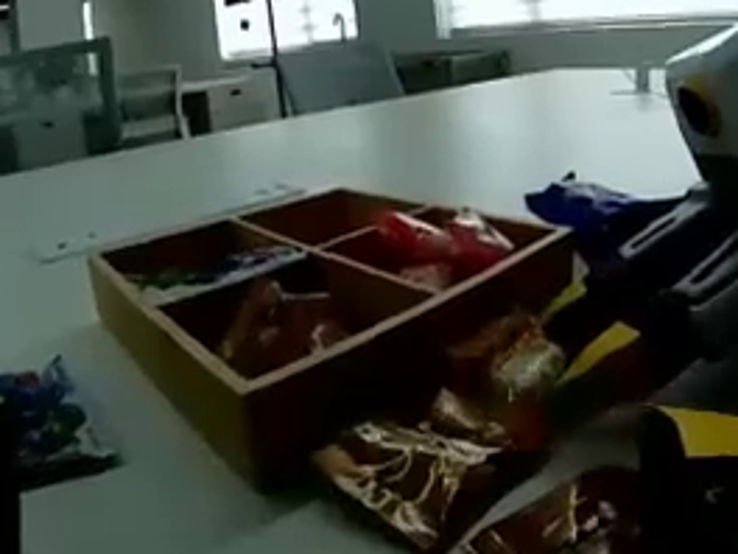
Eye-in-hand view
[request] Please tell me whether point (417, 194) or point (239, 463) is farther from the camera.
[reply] point (417, 194)
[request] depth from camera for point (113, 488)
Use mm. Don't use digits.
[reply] two hundred ten millimetres
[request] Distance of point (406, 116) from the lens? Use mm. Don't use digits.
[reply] one thousand one hundred eight millimetres
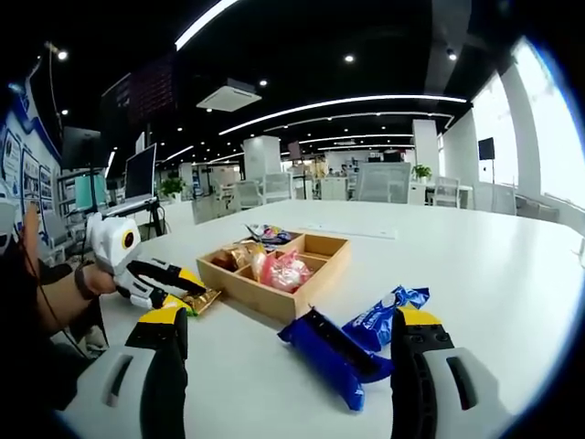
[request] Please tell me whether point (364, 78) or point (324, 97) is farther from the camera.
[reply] point (324, 97)
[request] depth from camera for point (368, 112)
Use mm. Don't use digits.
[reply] four thousand eighty-three millimetres
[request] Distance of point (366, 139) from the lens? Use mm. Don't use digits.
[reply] five thousand two hundred thirty-seven millimetres
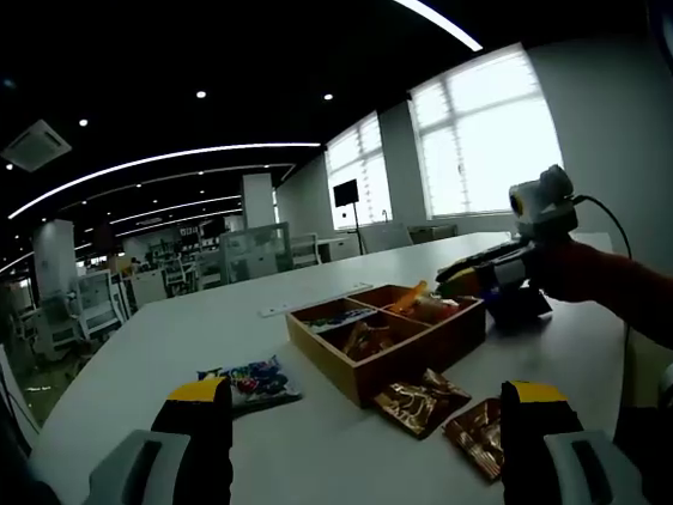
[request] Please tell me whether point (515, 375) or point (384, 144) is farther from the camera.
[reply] point (384, 144)
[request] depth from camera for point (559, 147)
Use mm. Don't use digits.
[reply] one thousand four hundred four millimetres
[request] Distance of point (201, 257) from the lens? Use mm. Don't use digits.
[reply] three thousand four hundred fifty-eight millimetres
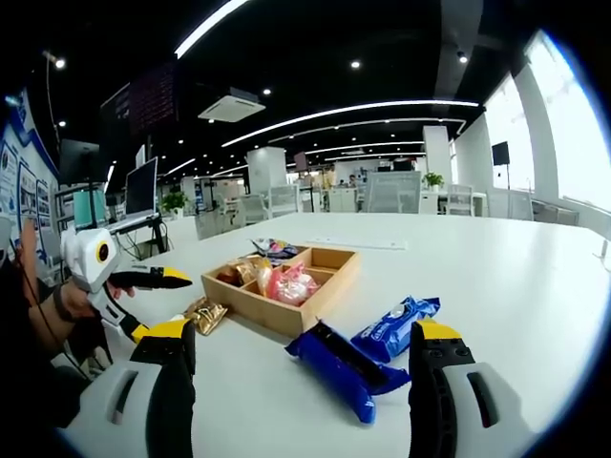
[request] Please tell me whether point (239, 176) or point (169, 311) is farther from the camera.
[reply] point (239, 176)
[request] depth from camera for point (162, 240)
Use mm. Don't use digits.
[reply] eight hundred fifty-two millimetres
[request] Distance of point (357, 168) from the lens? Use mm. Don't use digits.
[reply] five thousand four hundred fifty-nine millimetres
